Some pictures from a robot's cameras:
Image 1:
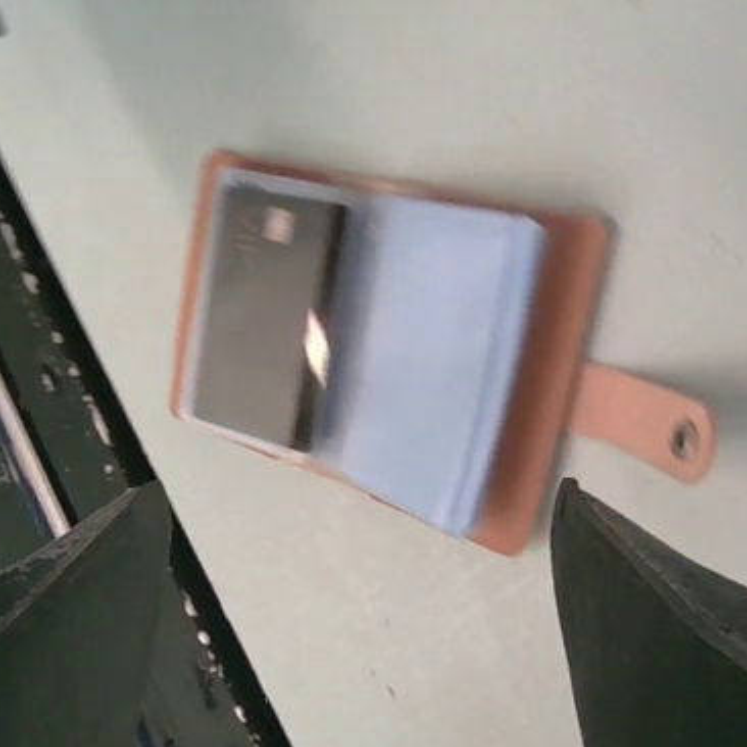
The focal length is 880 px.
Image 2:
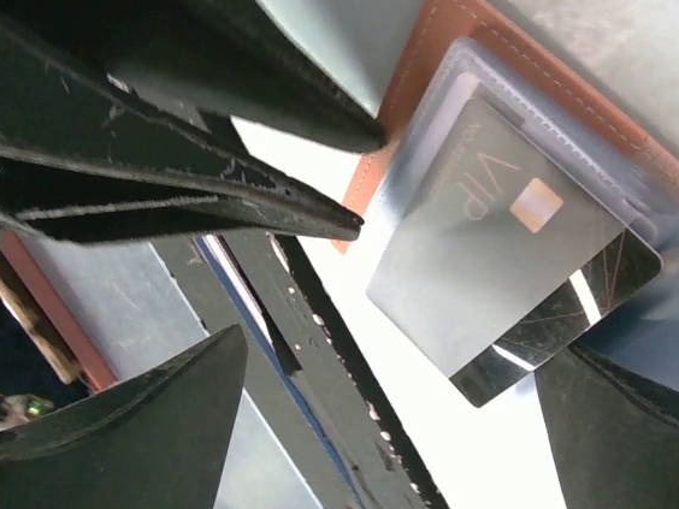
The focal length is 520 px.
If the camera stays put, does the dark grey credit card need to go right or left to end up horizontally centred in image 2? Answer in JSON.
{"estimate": "left"}
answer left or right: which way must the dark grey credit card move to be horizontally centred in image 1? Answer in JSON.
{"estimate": "right"}
